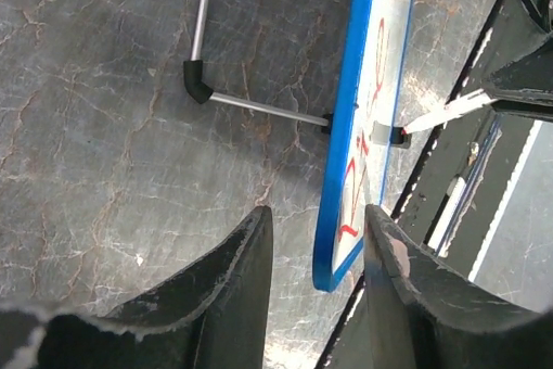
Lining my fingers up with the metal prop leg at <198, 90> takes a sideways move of 7cm left.
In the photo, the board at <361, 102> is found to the right of the gripper.
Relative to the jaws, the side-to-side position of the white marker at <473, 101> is 9cm right.
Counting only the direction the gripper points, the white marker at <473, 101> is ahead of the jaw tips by 11cm.
